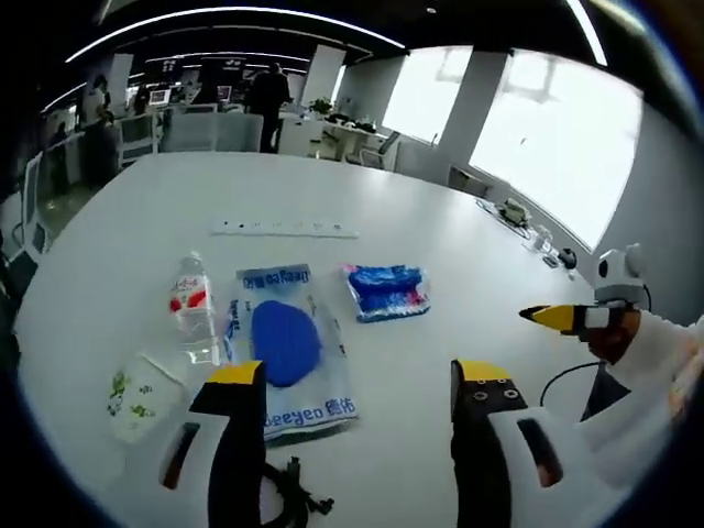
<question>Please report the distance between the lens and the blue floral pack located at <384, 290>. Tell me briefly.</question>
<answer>Its depth is about 13.4 inches.</answer>
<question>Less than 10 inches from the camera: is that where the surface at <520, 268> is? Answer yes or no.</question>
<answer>No.</answer>
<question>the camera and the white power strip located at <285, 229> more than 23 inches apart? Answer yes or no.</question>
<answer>No.</answer>
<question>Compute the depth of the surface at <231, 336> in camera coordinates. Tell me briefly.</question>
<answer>I'd say 8.3 inches.</answer>
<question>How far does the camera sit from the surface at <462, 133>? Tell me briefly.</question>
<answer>Depth: 94.1 inches.</answer>
